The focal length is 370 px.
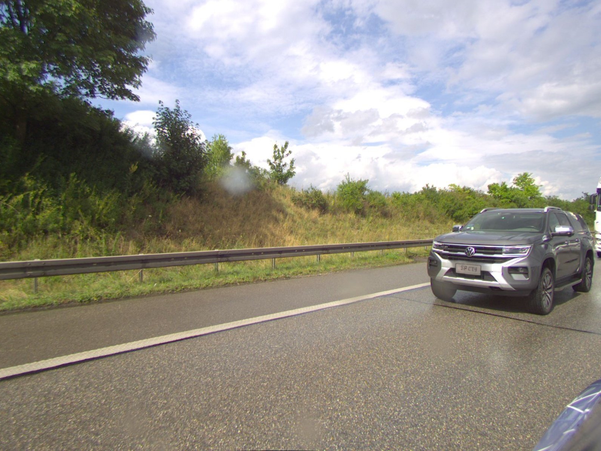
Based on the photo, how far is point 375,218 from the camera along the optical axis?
27335 millimetres

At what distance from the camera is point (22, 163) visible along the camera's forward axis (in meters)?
11.2

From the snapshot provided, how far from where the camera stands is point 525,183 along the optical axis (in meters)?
59.3

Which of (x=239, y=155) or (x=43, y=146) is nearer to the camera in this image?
(x=43, y=146)

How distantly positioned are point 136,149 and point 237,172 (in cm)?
818

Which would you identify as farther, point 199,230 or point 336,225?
point 336,225

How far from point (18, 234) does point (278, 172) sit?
715 inches

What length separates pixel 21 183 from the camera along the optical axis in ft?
34.1

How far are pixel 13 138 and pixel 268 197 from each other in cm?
1192

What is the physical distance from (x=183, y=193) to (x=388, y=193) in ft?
67.7

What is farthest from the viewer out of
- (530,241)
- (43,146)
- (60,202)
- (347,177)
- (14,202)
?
(347,177)

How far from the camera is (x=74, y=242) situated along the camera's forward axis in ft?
33.8

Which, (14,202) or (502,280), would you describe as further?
(14,202)

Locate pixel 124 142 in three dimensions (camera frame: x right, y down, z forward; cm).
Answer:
(-725, -331, 1497)

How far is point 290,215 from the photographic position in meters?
20.1

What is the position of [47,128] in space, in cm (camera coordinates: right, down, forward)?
(-906, -334, 1286)

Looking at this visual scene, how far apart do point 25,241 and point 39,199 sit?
1.46 m

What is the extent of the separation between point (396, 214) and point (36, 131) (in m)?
24.8

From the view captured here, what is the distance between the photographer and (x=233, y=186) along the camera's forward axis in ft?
63.4

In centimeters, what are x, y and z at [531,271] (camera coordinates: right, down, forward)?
(359, 68, 604)

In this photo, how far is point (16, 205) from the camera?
978cm

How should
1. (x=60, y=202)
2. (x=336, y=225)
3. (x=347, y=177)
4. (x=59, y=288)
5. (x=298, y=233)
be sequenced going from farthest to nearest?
(x=347, y=177)
(x=336, y=225)
(x=298, y=233)
(x=60, y=202)
(x=59, y=288)

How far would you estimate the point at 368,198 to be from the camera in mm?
28889
